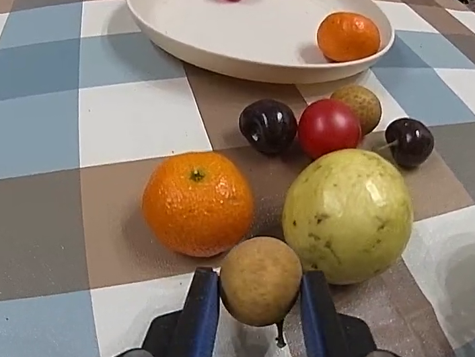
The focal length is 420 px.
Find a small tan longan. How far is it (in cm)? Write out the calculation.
Pixel: (261, 280)
Opposite edges: (247, 324), (270, 237)
Span in pixels = √((270 − 247)² + (324 − 237)²) = 90 px
Real span ≈ 2.8 cm
Depth = focal length × real span / span in pixels = 420 × 2.8 / 90 = 13.1 cm
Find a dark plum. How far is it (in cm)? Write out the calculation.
Pixel: (268, 127)
Opposite edges: (249, 105), (291, 148)
Span in pixels = √((291 − 249)² + (148 − 105)²) = 60 px
Real span ≈ 3.4 cm
Depth = focal length × real span / span in pixels = 420 × 3.4 / 60 = 23.8 cm
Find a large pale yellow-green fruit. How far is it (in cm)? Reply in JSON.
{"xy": [346, 215], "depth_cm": 15.3}
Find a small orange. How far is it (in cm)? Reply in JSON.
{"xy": [348, 38], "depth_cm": 29.0}
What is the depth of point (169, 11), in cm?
33.5
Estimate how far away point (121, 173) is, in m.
0.21
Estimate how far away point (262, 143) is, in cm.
22.9
